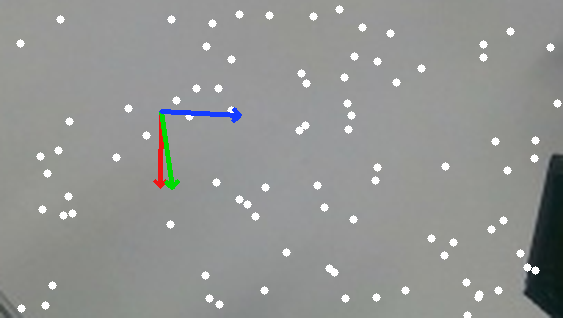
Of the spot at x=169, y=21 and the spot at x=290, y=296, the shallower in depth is the spot at x=290, y=296.
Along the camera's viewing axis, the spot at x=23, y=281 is 231 mm out.
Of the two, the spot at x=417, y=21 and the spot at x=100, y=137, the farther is the spot at x=417, y=21.
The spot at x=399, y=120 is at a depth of 326 mm.
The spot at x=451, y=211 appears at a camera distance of 295 mm.
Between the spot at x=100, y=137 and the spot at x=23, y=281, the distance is 81 mm.
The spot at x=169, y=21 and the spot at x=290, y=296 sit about 180 mm from each other.
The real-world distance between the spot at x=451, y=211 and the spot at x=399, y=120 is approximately 57 mm.
